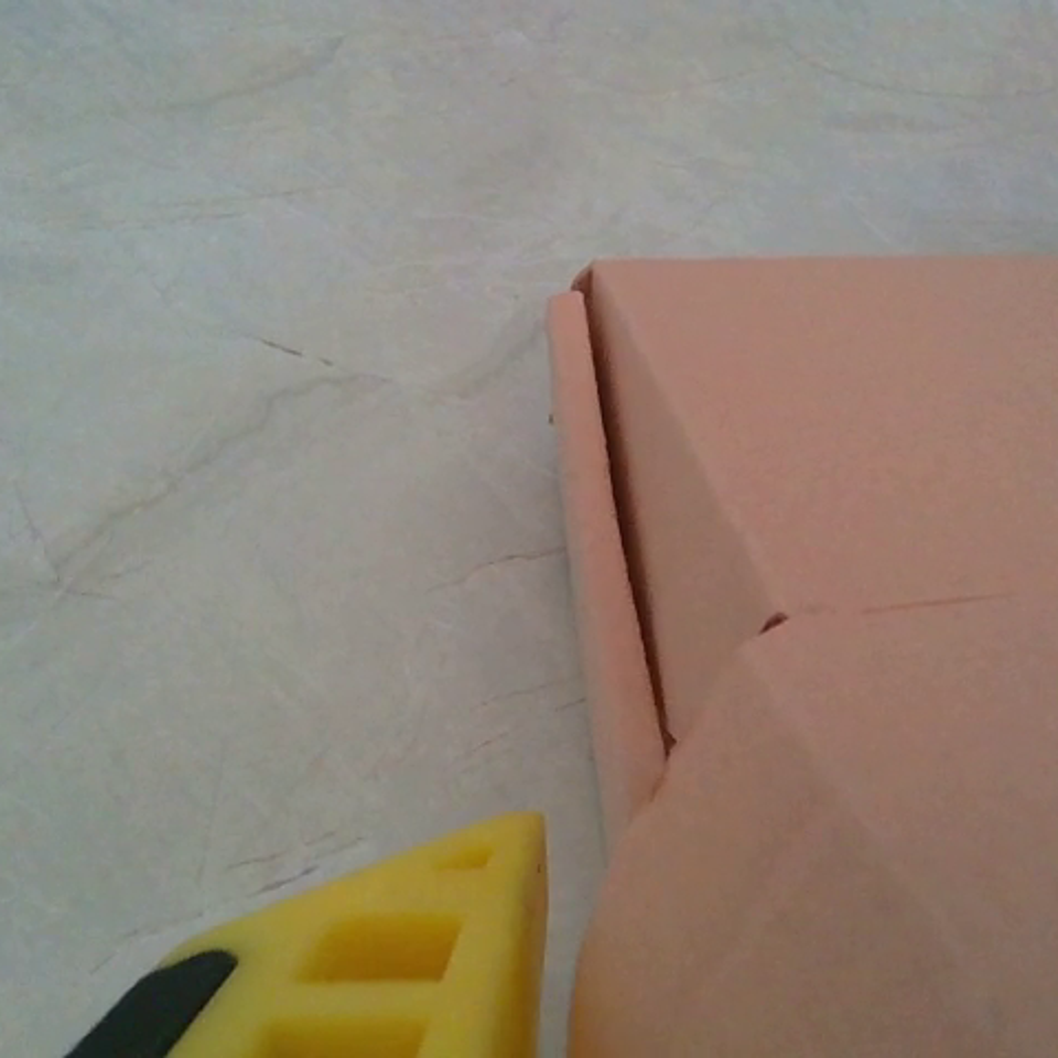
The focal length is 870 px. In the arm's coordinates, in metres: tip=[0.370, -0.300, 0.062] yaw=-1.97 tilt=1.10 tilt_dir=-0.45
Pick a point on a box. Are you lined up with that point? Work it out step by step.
Box: at (871, 560)
Spot straight below the gripper: (573, 948)
Error right in the picture: about 0.028 m
Error up in the picture: about 0.027 m
Picture right, in the arm's axes = (cos(yaw), sin(yaw)) = (cos(-1.97), sin(-1.97)) = (-0.389, -0.921)
Picture up, in the arm's axes = (-sin(yaw), cos(yaw)) = (0.921, -0.389)
Move = error right * picture right + error up * picture up = 0.028 * (-0.389, -0.921) + 0.027 * (0.921, -0.389) = (0.014, -0.036) m
Goal = tip + move = (0.370, -0.300) + (0.014, -0.036) = (0.384, -0.336) m
Length of the move = sqrt(0.014^2 + (-0.036)^2) = 0.039 m
Lined up (within 0.02 m)? 0.039 >= 0.02, so no
